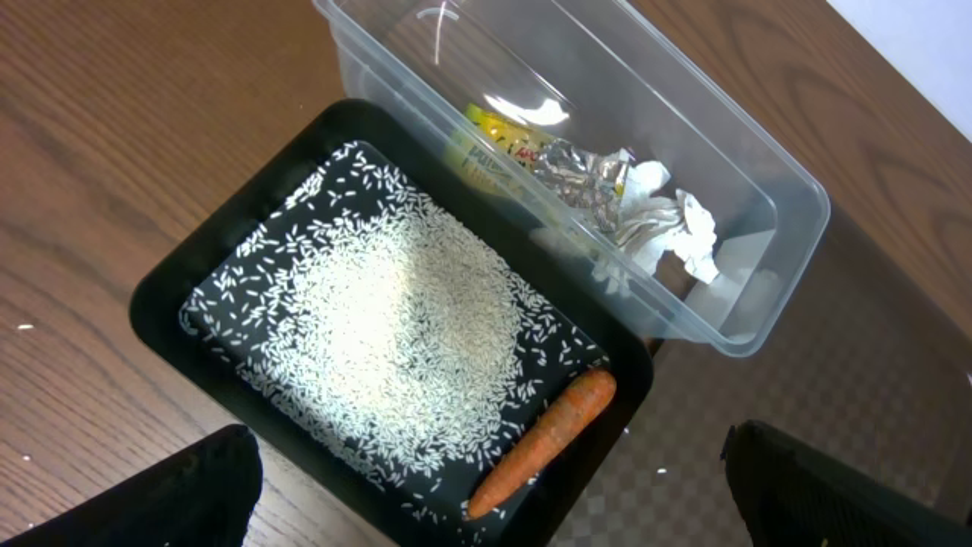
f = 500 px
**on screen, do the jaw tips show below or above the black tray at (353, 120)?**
below

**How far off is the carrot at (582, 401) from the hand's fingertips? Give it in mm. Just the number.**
240

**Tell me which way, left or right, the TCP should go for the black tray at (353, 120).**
left

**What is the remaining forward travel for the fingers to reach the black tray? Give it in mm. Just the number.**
261

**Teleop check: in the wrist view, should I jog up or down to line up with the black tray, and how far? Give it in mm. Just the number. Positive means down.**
-21

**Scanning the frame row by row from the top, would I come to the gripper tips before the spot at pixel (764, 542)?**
yes

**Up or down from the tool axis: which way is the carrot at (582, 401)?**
down

